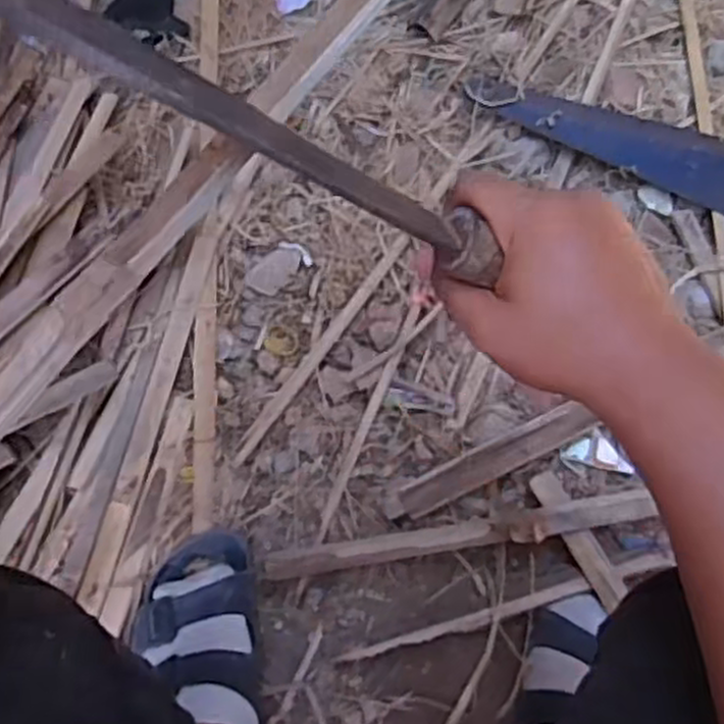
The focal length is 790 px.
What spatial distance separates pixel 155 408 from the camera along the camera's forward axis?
2.730 feet

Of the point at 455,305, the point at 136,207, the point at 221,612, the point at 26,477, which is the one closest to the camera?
the point at 455,305

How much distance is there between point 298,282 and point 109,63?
62.0 centimetres

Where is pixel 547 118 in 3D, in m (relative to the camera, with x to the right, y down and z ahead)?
(0.213, -0.280, 0.871)

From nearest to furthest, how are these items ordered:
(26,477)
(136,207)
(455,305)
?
(455,305)
(26,477)
(136,207)

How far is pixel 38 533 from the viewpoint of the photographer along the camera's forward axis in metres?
0.799

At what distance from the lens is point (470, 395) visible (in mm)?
813

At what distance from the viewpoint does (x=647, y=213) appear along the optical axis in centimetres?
85.3

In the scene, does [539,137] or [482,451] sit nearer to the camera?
[482,451]

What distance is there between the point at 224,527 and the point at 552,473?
326 mm

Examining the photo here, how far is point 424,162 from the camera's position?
919 millimetres

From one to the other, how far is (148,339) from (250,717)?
376 mm

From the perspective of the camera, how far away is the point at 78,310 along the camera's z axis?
827 millimetres

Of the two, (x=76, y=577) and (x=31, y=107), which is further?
(x=31, y=107)

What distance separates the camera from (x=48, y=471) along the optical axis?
812 millimetres

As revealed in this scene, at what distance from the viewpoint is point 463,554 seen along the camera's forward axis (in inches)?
31.29

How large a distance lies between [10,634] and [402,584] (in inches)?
17.71

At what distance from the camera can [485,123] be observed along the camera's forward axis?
0.903 metres

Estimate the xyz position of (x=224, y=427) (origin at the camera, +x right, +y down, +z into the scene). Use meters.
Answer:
(-0.141, 0.066, 0.833)

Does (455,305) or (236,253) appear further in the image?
(236,253)

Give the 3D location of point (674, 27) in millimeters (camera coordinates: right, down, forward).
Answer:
(392, -419, 930)

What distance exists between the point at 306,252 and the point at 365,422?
0.211m

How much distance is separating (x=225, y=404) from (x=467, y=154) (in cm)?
39.5
